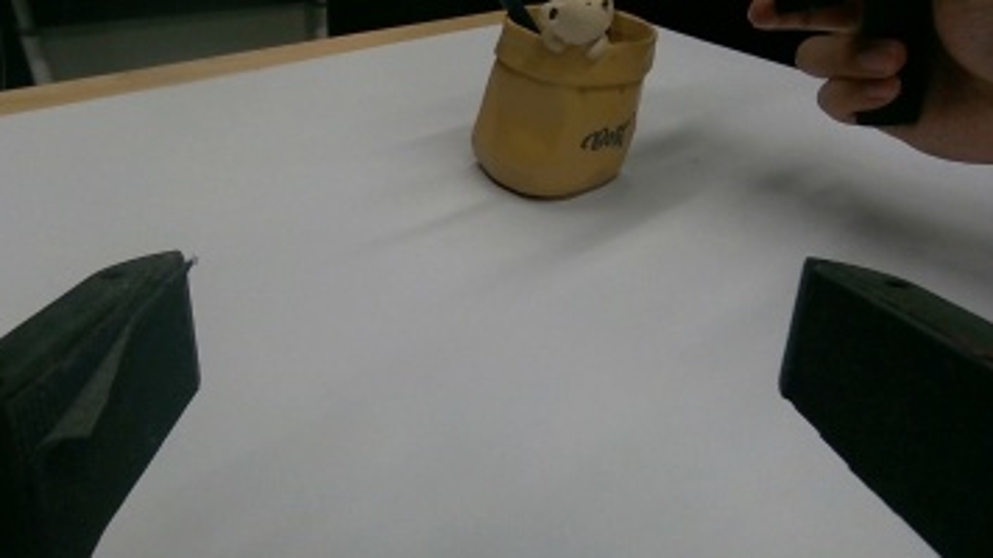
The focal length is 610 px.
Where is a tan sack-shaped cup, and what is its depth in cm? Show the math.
Location: (556, 121)
Opposite edges: (489, 82), (635, 120)
Size in the image = √((635 − 489)² + (120 − 82)²) = 151 px
True size ≈ 7.4 cm
Distance from the camera = focal length × true size / size in the image = 610 × 7.4 / 151 = 29.9 cm
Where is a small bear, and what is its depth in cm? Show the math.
Location: (581, 9)
Opposite edges: (548, 4), (611, 15)
Size in the image = √((611 − 548)² + (15 − 4)²) = 64 px
True size ≈ 2.6 cm
Distance from the camera = focal length × true size / size in the image = 610 × 2.6 / 64 = 24.8 cm
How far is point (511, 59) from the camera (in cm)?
28.0
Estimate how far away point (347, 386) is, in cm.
19.8
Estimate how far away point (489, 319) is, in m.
0.229
